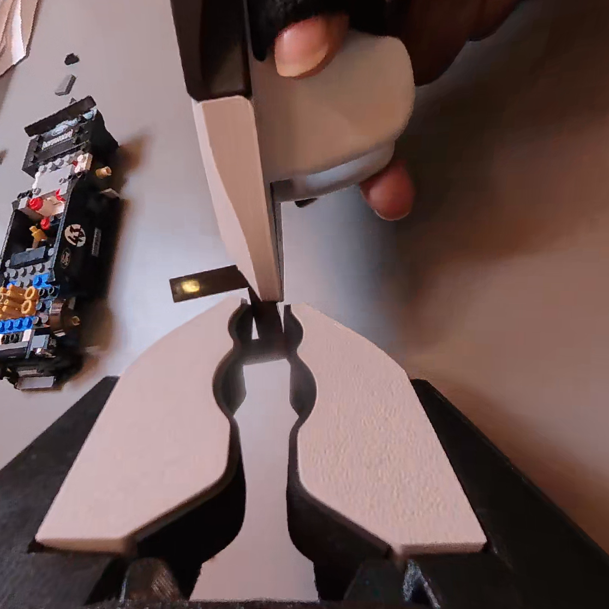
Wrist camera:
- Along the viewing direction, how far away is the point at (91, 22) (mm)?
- approx. 370 mm
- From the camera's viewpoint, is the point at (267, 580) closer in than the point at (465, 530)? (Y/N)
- N
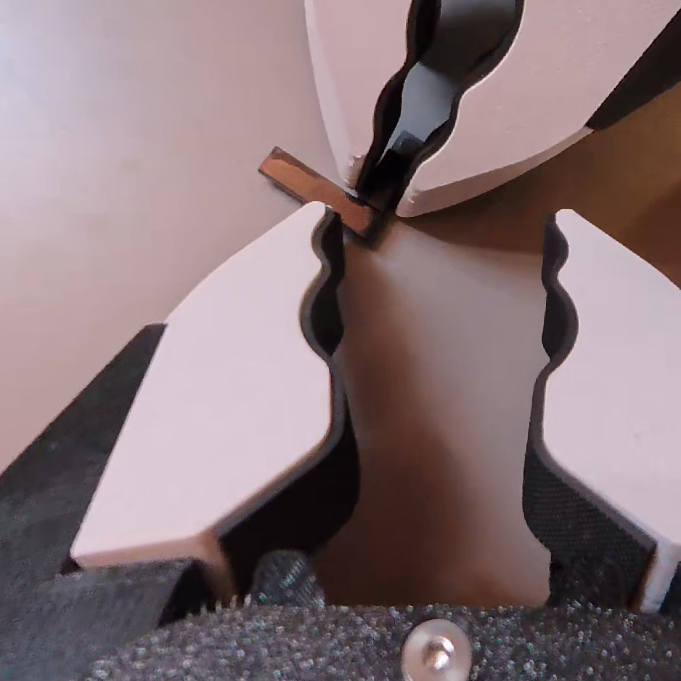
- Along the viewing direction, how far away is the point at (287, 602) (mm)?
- approx. 62 mm
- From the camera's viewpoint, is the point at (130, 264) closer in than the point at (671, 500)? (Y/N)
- N
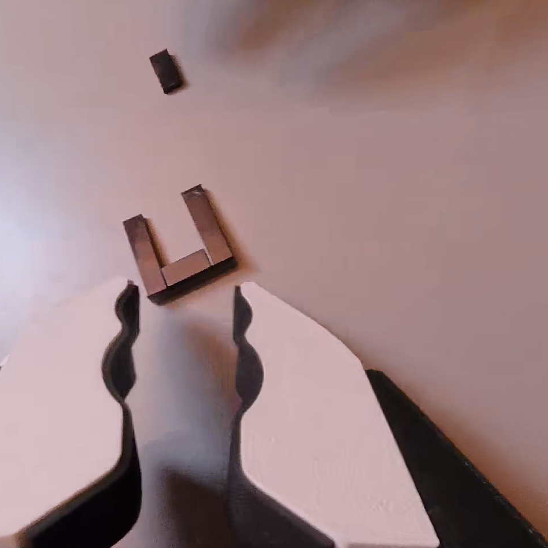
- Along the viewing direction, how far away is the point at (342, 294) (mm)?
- approx. 156 mm
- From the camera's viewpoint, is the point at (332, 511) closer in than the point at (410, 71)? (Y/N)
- Y
